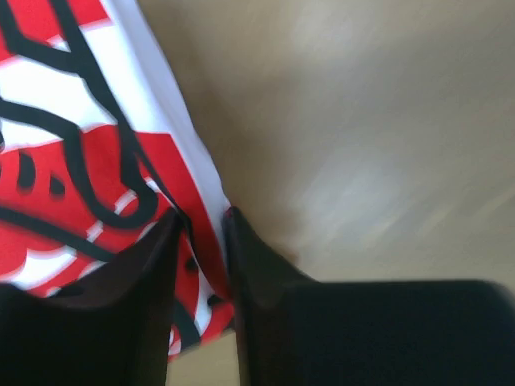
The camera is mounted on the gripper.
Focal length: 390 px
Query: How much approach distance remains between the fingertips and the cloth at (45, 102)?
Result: 4 centimeters
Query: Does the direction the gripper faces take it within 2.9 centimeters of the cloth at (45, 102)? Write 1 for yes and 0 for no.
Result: 0
